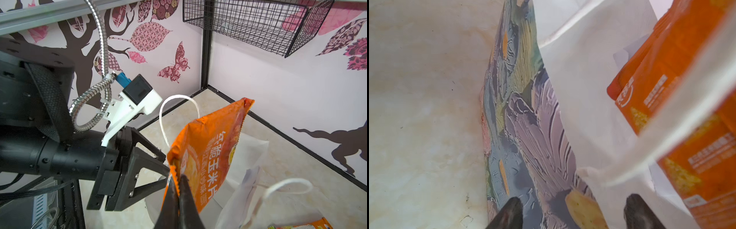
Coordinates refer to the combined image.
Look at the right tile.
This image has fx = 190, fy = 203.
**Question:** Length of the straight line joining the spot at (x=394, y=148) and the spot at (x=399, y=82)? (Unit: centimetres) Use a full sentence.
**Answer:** Measured point to point, the spot at (x=394, y=148) and the spot at (x=399, y=82) are 8.8 cm apart.

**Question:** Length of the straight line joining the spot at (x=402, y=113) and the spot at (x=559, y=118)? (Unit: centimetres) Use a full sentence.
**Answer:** Measured point to point, the spot at (x=402, y=113) and the spot at (x=559, y=118) are 28.8 cm apart.

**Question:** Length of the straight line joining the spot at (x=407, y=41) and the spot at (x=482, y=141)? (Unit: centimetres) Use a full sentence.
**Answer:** Measured point to point, the spot at (x=407, y=41) and the spot at (x=482, y=141) are 18.6 cm apart.

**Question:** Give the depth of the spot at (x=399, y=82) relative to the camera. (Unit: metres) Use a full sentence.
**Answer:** The camera sees the spot at (x=399, y=82) at a depth of 0.304 m.

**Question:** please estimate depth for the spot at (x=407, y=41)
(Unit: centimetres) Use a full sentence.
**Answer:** Relative to the camera, the spot at (x=407, y=41) sits at a depth of 32.1 cm.

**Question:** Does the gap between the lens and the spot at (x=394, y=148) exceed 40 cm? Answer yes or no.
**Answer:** No.

